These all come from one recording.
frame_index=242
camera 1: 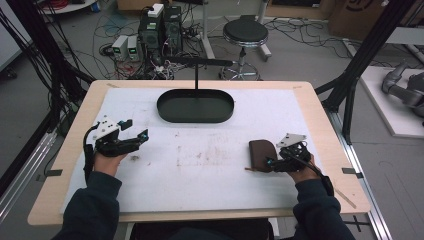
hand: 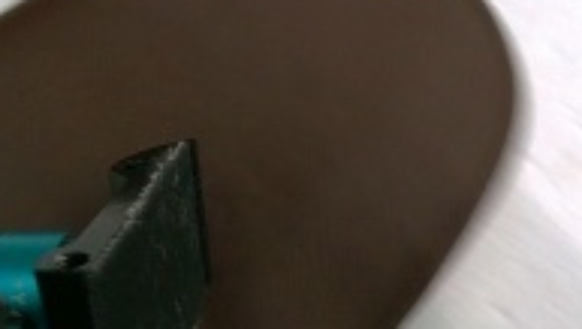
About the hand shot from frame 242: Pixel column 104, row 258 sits 3 inches from the camera.
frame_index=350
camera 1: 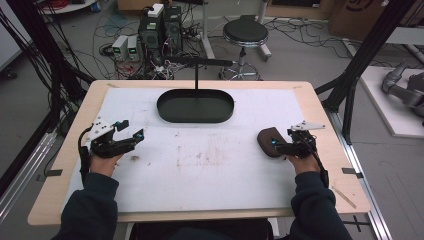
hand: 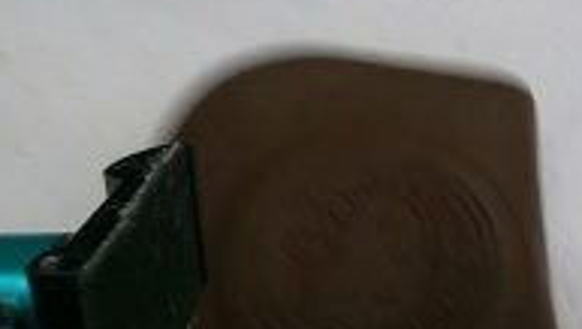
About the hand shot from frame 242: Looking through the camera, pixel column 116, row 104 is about 5 inches away.
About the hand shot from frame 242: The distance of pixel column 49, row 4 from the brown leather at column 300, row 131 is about 2 inches.
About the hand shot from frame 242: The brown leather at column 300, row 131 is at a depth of 6 inches.
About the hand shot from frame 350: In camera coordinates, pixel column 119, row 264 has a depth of 3 inches.
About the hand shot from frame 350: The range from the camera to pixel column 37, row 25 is 8 inches.
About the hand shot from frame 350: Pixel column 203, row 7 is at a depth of 8 inches.
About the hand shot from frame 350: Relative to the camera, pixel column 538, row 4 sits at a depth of 8 inches.
